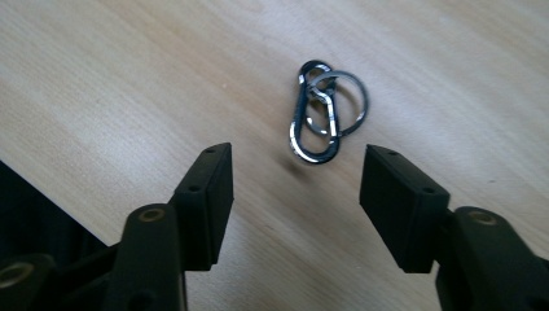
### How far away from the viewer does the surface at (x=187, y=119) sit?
I'd say 13.5 centimeters.

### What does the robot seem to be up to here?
It seems to be reaching down to pick up a small metal clip with a ring from the surface.

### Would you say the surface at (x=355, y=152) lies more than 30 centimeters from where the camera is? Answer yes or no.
no

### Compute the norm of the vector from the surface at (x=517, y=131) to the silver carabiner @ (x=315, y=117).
My estimate is 9.2 centimeters.

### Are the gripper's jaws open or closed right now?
The gripper is open, with a clear gap between its two jaws.

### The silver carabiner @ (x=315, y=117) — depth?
That's 13.2 centimeters.

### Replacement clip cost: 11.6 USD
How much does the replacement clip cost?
11.6 USD

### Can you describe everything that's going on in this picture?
A shiny metal carabiner-style clip with a round ring attached lies on a light, wood-grained surface. Two black gripper fingers come in from the bottom left and bottom right, spread apart. A dark area shows past the edge of the surface in the lower left corner.

